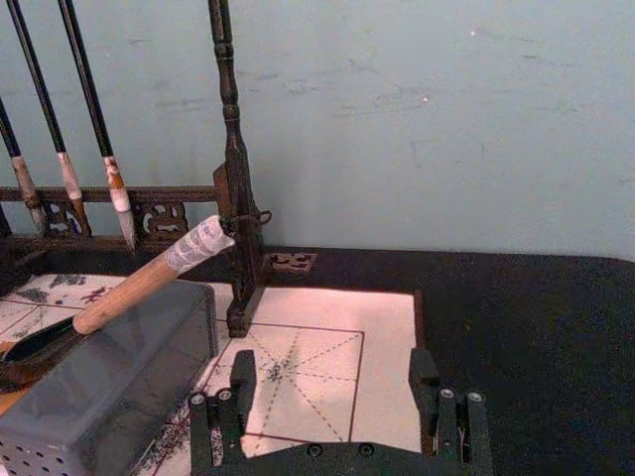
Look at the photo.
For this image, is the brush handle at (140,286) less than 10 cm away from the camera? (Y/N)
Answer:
N.
